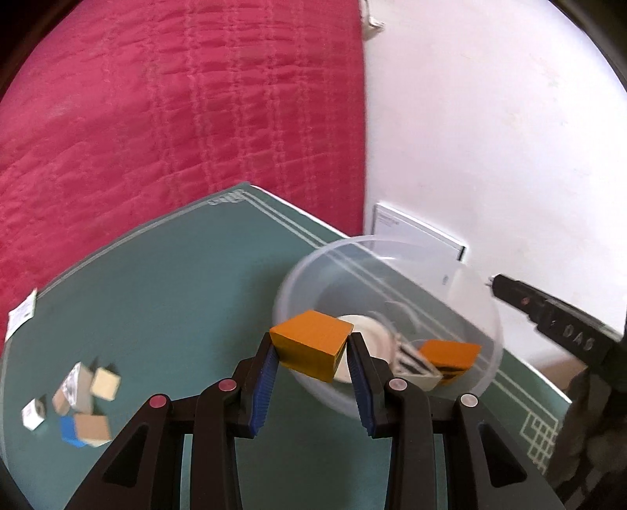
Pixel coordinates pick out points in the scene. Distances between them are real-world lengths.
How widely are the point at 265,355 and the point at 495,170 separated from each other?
0.751m

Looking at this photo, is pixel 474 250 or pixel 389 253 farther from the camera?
pixel 474 250

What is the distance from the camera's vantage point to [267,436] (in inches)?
6.25

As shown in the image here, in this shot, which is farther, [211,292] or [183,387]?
[211,292]

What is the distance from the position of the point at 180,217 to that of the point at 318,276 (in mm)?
368

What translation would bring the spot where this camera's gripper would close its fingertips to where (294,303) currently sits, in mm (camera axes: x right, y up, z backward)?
(-20, 9, -100)

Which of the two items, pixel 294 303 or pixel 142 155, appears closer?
pixel 294 303

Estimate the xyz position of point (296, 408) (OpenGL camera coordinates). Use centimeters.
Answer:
(-1.6, -10.9, -17.8)

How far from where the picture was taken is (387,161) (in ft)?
2.631

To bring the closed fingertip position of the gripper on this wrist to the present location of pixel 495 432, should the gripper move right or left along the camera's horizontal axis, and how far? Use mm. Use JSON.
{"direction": "right", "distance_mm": 54}

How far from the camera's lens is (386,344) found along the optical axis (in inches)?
7.70

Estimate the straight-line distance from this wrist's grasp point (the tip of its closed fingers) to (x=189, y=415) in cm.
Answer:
8.0

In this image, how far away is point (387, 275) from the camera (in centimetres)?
29.4

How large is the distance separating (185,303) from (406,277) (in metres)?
0.279

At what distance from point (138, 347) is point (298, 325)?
9.19 inches

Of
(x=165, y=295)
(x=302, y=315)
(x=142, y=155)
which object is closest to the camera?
(x=302, y=315)

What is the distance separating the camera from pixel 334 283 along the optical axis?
11.06 inches

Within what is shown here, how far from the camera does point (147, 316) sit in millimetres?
252

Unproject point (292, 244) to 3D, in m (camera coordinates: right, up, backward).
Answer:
(-0.034, 0.046, -0.353)

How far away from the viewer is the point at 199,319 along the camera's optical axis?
25.1 cm

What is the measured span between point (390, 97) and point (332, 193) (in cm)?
42.3

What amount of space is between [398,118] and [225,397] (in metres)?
0.892

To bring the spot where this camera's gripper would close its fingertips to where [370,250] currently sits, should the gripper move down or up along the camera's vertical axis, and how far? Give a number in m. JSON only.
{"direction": "up", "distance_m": 0.067}

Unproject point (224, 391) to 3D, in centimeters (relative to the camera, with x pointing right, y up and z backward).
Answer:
(-3.2, -4.0, -7.3)

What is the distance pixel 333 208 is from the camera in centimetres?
86.7

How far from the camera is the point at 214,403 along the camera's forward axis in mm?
67

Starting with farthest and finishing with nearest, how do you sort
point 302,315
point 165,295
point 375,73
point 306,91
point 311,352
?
1. point 375,73
2. point 306,91
3. point 165,295
4. point 302,315
5. point 311,352
